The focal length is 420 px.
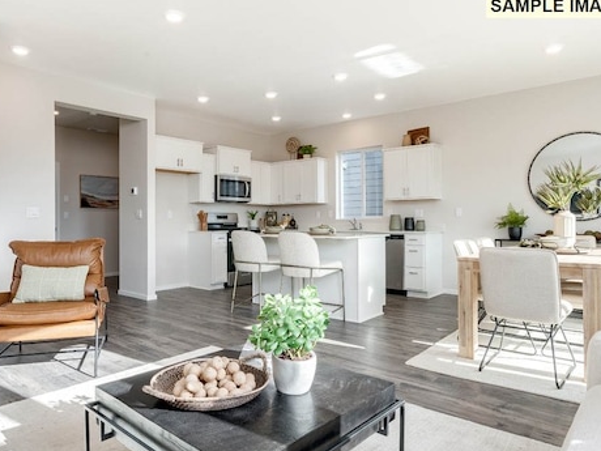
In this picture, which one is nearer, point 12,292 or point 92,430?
point 92,430

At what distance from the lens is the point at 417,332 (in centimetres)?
394

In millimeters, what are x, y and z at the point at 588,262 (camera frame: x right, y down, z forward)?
(1822, 233, 2808)

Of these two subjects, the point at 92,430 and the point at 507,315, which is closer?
the point at 92,430

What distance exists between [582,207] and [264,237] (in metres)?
3.61

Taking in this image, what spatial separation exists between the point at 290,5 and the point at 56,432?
10.3ft

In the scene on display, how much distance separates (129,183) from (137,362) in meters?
3.29

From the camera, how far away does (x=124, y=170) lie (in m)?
5.73

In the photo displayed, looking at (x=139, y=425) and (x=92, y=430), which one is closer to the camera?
(x=139, y=425)

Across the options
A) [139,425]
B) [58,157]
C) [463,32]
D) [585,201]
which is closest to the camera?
[139,425]

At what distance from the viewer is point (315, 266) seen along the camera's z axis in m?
4.12

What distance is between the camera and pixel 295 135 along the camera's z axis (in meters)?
7.71

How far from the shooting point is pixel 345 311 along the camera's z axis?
14.3 feet

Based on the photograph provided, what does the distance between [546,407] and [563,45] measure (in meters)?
3.31

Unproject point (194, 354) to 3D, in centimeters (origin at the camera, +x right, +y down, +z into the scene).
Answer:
(-81, 98, 315)

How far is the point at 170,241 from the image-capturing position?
625 cm

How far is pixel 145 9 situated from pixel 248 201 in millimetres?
4140

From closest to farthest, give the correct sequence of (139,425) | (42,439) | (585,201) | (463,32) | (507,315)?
(139,425) → (42,439) → (507,315) → (463,32) → (585,201)

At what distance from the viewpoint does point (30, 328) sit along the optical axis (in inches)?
102

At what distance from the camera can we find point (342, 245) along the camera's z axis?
4.41m

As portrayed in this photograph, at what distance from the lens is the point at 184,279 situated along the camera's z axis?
21.1ft

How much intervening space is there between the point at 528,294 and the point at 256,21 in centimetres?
284

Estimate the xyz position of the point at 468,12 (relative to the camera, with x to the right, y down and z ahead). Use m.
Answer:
(1.29, -1.65, 3.37)
